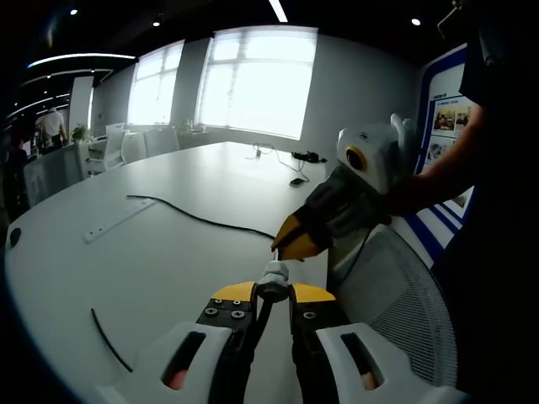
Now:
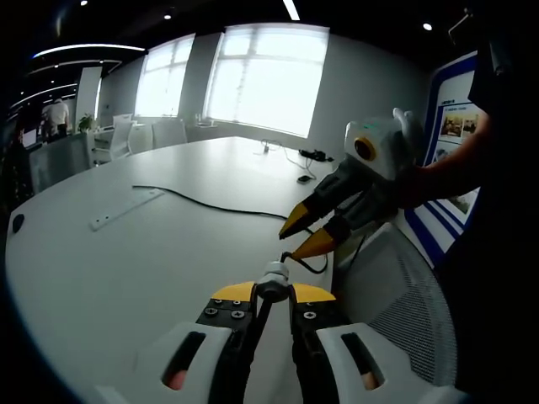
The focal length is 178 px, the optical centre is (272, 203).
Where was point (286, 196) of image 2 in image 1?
[279, 201]
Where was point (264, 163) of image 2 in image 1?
[256, 168]
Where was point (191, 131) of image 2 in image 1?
[183, 138]
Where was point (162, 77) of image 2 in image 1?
[153, 84]
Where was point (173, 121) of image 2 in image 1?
[165, 129]
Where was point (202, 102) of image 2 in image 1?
[193, 108]
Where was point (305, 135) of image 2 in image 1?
[297, 137]
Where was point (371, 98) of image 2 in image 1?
[362, 96]
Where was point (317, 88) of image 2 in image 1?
[307, 90]
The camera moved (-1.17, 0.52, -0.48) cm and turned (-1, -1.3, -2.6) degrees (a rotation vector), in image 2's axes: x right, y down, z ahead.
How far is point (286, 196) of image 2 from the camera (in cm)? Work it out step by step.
In image 1: (279, 201)
Lens distortion: small
Corrected for the turn = (279, 201) rotated by (1, 1.3, 2.6) degrees = (283, 198)
Shift in x = 283 - 286 = -3 px, too small to triangulate
Depth ~ 72.2 cm
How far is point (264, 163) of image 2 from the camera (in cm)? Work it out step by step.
In image 1: (256, 168)
Lens distortion: small
Corrected for the turn = (256, 168) rotated by (1, 1.3, 2.6) degrees = (262, 164)
Shift in x = 262 - 264 = -2 px, too small to triangulate
Depth ~ 112.3 cm
